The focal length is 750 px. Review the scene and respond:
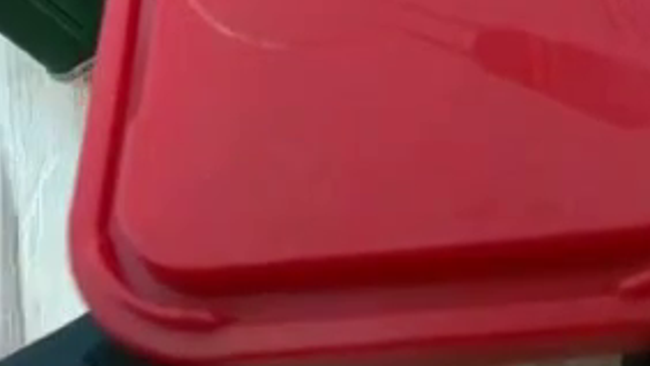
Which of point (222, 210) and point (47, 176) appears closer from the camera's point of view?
point (222, 210)

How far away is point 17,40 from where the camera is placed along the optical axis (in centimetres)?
18.0

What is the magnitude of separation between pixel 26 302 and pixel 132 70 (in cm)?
10.7

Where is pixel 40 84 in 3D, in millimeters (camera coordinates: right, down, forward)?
(-69, -24, 185)

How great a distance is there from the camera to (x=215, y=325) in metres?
0.057

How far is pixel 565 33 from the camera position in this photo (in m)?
0.056

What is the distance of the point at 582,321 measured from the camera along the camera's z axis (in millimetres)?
52

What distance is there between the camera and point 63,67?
0.185 meters

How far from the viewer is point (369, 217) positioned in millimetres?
54

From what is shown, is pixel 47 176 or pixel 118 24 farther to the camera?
pixel 47 176

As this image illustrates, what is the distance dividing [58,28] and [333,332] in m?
0.147

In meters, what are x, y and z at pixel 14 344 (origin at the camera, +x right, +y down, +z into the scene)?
(-0.061, 0.032, 0.156)

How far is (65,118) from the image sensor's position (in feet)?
0.579

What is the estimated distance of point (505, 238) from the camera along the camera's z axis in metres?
0.051

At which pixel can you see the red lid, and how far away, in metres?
[425, 139], 0.055 metres

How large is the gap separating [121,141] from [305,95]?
17 mm

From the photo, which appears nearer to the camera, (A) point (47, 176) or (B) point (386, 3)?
(B) point (386, 3)

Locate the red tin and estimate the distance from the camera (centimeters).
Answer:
[425, 47], 5.7 centimeters

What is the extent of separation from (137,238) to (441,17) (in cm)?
2.9
